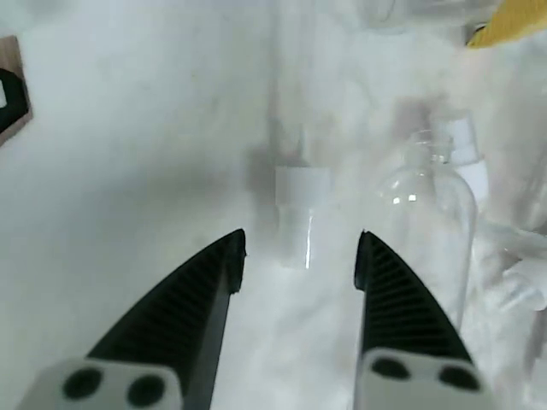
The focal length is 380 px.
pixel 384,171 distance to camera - 8.2 inches
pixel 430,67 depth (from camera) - 8.5 inches
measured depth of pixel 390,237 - 8.1 inches
